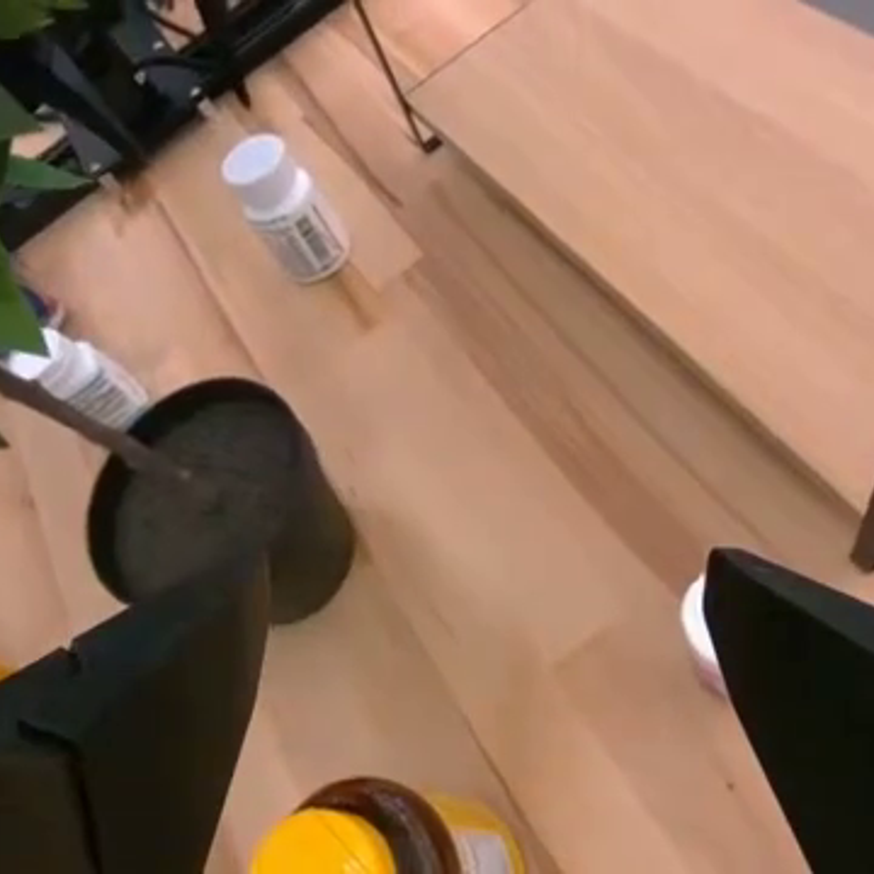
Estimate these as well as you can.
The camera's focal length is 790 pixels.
Looking down the gripper's axis, the fingertips are behind the black pot at (212, 496) by 25.5 cm.
The lateral move that lines the hand up with the black pot at (212, 496) is 11.4 cm left.
